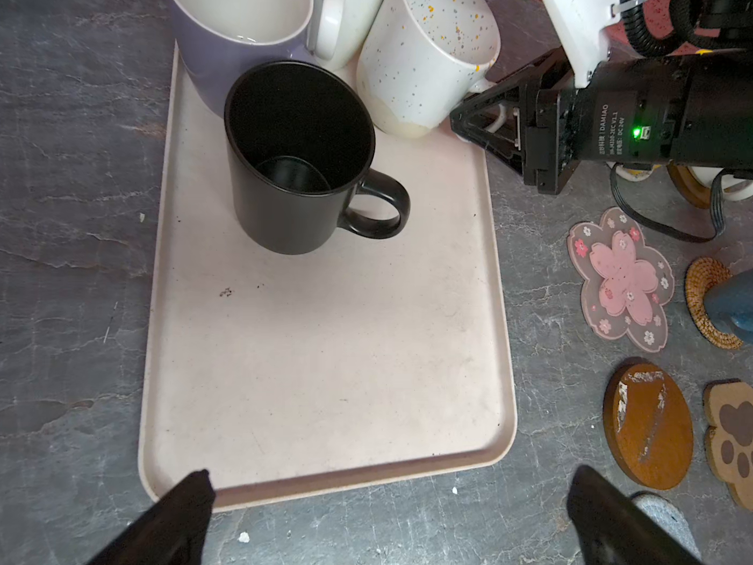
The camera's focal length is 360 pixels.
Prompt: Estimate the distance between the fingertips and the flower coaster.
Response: 40.1 cm

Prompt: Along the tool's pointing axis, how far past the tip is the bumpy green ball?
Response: not visible

